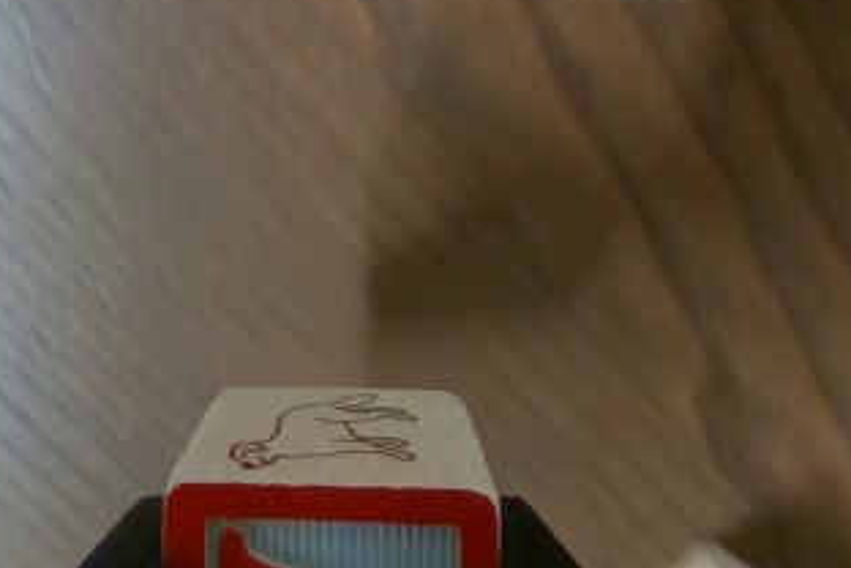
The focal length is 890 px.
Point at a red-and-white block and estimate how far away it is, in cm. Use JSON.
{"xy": [334, 509], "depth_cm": 7.6}
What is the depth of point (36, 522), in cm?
15.0
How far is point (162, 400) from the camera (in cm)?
14.6
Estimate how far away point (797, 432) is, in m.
0.156
